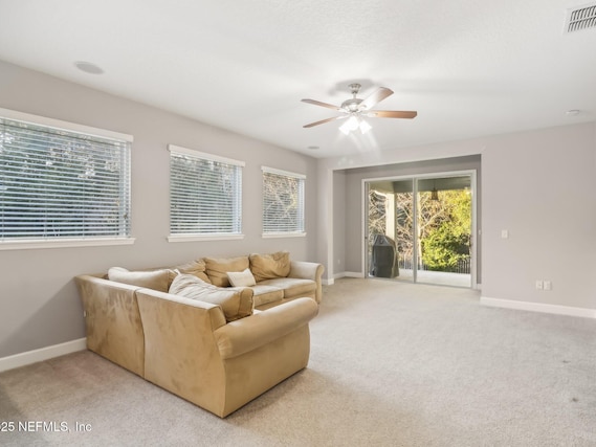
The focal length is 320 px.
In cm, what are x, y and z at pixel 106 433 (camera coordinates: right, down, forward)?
(-116, 128, 200)

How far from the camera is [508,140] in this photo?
15.7 feet

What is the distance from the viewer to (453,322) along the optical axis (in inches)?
161

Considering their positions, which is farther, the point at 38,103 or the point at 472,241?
the point at 472,241

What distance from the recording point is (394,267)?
7222 mm

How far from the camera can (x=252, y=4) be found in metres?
2.10

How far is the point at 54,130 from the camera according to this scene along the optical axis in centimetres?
322

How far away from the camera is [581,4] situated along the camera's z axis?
1.97 meters

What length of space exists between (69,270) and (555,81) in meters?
5.13

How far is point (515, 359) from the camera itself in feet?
9.69

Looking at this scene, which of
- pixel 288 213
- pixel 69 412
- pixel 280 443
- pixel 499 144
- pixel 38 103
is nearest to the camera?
pixel 280 443

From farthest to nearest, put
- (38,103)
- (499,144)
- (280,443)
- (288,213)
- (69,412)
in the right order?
(288,213) > (499,144) > (38,103) > (69,412) > (280,443)

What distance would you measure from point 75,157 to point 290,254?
148 inches

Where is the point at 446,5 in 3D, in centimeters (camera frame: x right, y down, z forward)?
(96, -140, 202)

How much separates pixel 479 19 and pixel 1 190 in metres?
4.04

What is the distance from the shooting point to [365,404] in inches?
88.1

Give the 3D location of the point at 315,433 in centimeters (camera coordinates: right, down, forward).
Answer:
(11, 127, 193)

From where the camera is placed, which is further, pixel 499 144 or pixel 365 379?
pixel 499 144

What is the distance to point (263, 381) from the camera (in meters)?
2.32

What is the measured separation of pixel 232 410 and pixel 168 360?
62 centimetres

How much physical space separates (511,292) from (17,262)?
6085 mm

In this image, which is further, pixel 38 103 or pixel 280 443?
pixel 38 103

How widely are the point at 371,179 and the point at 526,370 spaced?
5267mm
